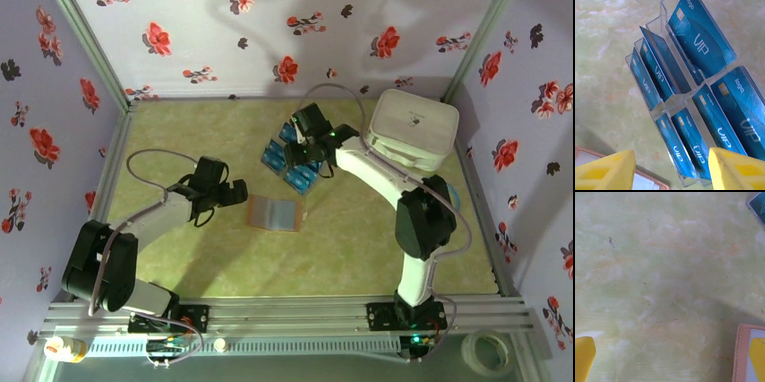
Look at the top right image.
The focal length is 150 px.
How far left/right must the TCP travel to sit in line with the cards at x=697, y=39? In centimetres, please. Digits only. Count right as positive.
2.8
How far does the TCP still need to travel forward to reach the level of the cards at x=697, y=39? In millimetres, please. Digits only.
95
